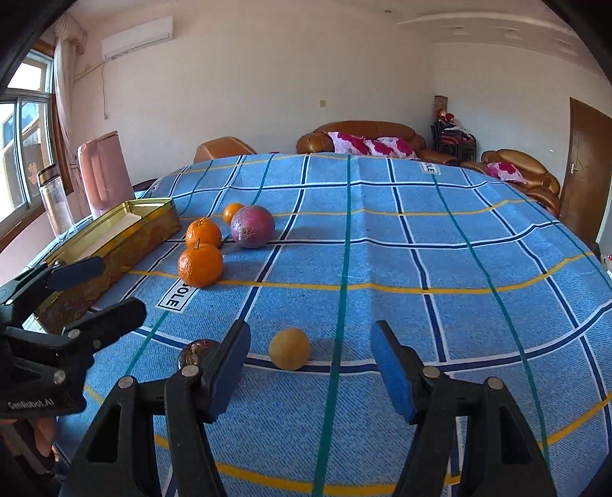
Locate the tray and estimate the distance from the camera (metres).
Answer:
(114, 245), 0.224 metres

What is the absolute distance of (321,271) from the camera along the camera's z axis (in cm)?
22.5

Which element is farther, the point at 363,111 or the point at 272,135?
the point at 363,111

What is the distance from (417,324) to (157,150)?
268.6 centimetres

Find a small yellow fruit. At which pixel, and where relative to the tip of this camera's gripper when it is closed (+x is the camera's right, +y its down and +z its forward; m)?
(289, 348), offset (-0.013, 0.015, 0.005)

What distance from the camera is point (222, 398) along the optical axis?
7.1cm

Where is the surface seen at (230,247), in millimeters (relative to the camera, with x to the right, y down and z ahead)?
(-95, -19, 274)

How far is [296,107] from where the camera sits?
233.0 cm

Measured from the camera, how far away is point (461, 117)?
282.4 centimetres

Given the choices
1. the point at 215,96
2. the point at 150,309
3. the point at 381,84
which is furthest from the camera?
the point at 381,84

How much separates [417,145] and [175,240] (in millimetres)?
3498

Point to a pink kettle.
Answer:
[103, 171]

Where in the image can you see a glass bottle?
[55,202]

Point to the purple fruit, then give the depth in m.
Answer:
(253, 225), 0.242 m

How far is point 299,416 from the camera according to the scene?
114mm

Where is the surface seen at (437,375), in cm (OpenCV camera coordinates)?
(4.6, 4.0, 6.9)

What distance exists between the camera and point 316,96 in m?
2.349

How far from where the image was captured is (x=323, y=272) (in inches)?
8.80

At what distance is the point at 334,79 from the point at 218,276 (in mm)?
3157

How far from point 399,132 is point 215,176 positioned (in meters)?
3.197

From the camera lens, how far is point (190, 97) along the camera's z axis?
1.747 m

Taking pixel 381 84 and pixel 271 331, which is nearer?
pixel 271 331
